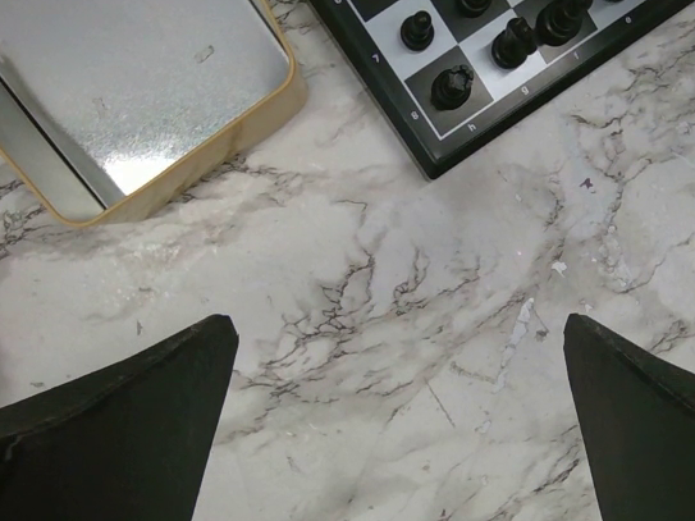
Query: Estimate the distance that separates the spot at column 469, row 41 and the spot at column 205, row 10.
[A] 27.6cm
[B] 12.6cm
Result: [B] 12.6cm
Query: Depth reading at the spot at column 17, row 73?
[A] 27.7cm
[B] 48.4cm
Result: [A] 27.7cm
Query: Camera-to-spot at column 205, row 10 range?
[A] 89.0cm
[B] 160.7cm
[C] 27.3cm
[D] 49.3cm
Result: [C] 27.3cm
Query: Pick the nearer of the spot at column 223, row 428 and the spot at column 484, row 18.
[A] the spot at column 484, row 18
[B] the spot at column 223, row 428
Result: [A] the spot at column 484, row 18
Query: Does the camera see the spot at column 469, row 41 at a greater distance than the spot at column 470, row 501?
[A] No
[B] Yes
Result: [A] No
Query: Report the depth value at the spot at column 357, row 338.
[A] 6.0cm
[B] 29.0cm
[C] 13.2cm
[D] 2.7cm
Result: [B] 29.0cm
Query: Can you measure the spot at column 223, row 428 to the spot at column 484, row 18?
[A] 24.2cm
[B] 66.0cm
[C] 40.0cm
[D] 14.6cm
Result: [A] 24.2cm
Query: If I drew a straight line from the spot at column 470, row 501 to the spot at column 17, row 73, how long would it be?
[A] 31.0cm
[B] 14.3cm
Result: [A] 31.0cm
